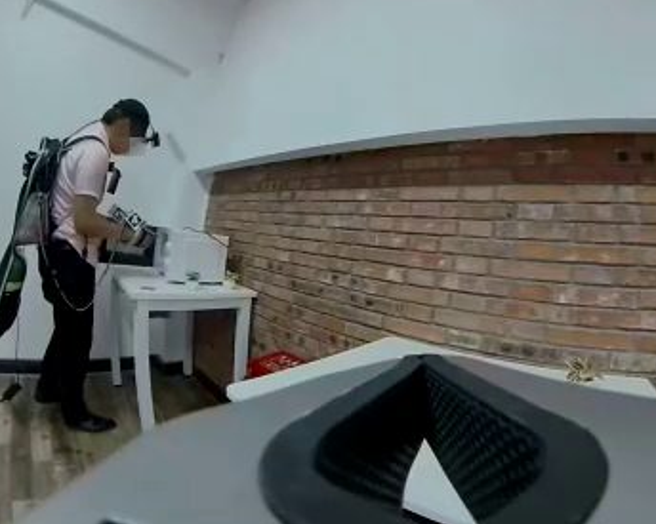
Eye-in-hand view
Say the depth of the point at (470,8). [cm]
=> It's roughly 65.5 centimetres from the lens.
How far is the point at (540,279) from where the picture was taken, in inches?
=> Depth: 26.0 inches.
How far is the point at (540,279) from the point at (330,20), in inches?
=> About 58.5 inches apart.
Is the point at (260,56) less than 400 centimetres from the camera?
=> yes
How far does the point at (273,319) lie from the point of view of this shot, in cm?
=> The camera is 144.9 centimetres from the point at (273,319).
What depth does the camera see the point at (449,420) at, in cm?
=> That's 9.2 centimetres.
